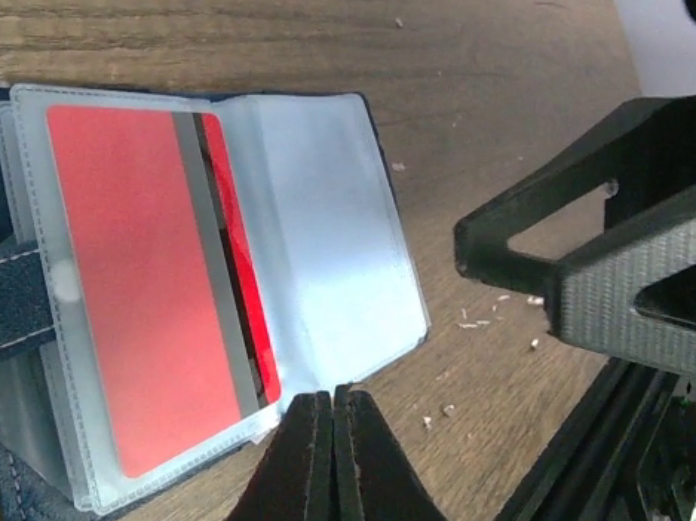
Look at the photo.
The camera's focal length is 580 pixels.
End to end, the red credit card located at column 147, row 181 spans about 8 centimetres.
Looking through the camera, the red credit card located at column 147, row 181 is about 15 centimetres away.
